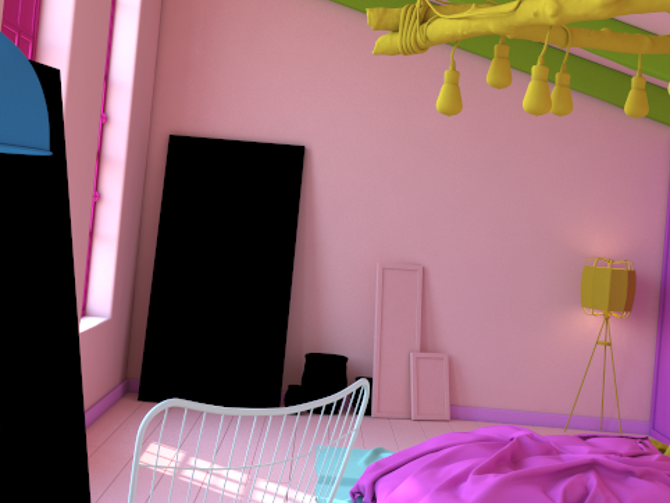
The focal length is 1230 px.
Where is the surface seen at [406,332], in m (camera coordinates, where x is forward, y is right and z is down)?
(10.41, 0.61, 0.68)

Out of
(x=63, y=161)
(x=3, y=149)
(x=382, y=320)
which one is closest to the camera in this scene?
(x=3, y=149)

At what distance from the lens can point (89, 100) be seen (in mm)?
7799

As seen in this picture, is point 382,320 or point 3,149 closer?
point 3,149

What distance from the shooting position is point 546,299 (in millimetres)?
10563

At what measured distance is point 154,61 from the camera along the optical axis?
1041 cm

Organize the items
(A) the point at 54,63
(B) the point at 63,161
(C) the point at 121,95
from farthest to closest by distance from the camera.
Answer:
(C) the point at 121,95
(A) the point at 54,63
(B) the point at 63,161

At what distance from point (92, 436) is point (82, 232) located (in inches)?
56.2

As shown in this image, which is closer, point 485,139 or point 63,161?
point 63,161

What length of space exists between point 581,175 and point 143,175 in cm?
373

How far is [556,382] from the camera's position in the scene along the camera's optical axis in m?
10.6

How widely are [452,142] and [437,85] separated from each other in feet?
1.66

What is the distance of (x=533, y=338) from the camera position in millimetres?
10566

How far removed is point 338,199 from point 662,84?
9.54 ft

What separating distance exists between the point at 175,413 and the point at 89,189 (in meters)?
2.31

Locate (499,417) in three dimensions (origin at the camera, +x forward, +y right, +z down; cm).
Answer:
(1056, 141, 141)

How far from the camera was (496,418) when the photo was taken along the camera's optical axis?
10.6 m

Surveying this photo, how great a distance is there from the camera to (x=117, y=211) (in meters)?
9.47

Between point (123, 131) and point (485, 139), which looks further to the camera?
point (485, 139)

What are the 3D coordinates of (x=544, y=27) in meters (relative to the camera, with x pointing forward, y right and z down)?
(4.85, 0.83, -0.89)

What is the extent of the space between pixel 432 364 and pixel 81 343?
329cm

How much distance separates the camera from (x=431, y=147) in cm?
1052

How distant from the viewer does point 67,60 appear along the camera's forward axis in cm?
713
